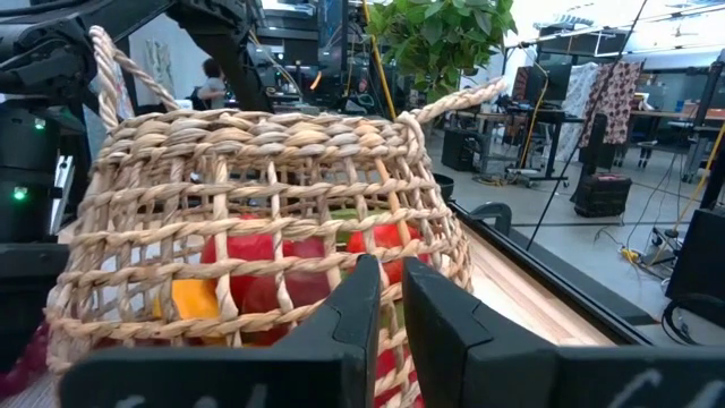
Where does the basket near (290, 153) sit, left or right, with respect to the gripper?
For alignment with the basket near (290, 153), the direction of travel is left.

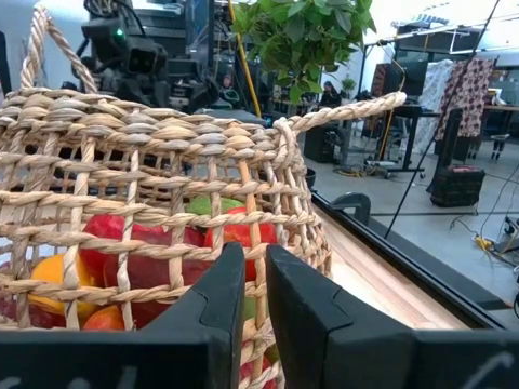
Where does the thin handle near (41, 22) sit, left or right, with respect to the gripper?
For alignment with the thin handle near (41, 22), the direction of travel is left.

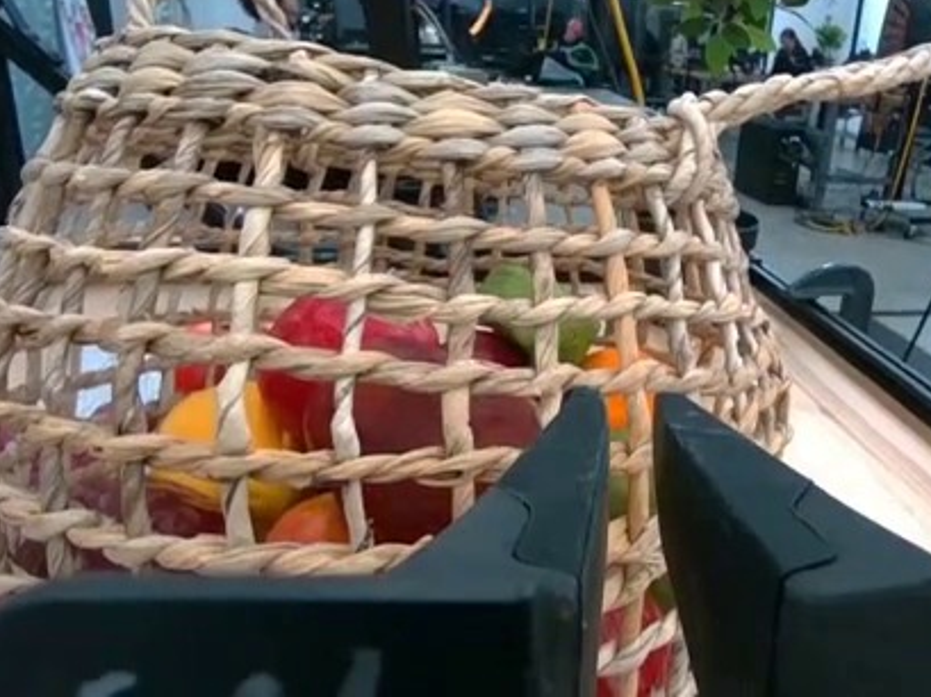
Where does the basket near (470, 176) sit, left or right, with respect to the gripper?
For alignment with the basket near (470, 176), the direction of travel is left.

